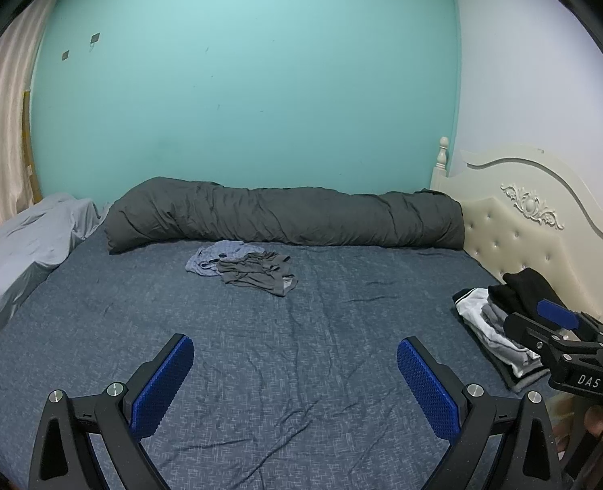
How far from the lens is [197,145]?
3.810 feet

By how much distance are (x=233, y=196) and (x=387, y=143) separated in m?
0.902

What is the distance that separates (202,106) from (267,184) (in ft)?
1.858

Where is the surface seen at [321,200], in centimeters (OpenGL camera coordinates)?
(9.3, 21.2, -116.4)

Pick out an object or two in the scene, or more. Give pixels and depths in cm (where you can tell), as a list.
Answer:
- bed (294, 351): 57.3 cm
- rolled dark grey duvet (285, 214): 107.1 cm
- unfolded clothes (245, 267): 85.2 cm
- cream headboard (535, 228)

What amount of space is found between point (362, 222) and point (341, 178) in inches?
14.59

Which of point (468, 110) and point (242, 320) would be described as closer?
point (242, 320)

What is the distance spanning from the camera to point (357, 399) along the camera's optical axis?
46.2cm

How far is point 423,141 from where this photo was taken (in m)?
1.287

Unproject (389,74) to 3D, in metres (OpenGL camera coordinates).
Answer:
(0.496, 0.966, -1.093)

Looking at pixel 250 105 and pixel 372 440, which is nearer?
pixel 372 440

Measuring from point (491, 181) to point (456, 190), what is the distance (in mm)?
273

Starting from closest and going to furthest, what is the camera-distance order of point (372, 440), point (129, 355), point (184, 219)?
point (372, 440) → point (129, 355) → point (184, 219)

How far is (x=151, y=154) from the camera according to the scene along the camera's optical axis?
3.692 ft

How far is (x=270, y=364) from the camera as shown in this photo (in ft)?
1.733

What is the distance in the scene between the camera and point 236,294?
74.3 cm

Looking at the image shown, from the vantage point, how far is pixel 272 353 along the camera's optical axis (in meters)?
0.561

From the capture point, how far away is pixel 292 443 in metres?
0.364
